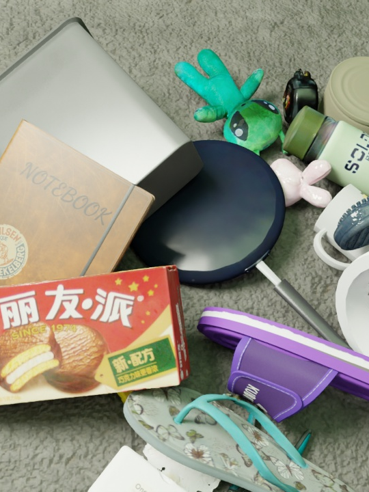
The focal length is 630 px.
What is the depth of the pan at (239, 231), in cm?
74.2
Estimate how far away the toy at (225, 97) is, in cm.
85.5
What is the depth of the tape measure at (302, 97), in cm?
87.5
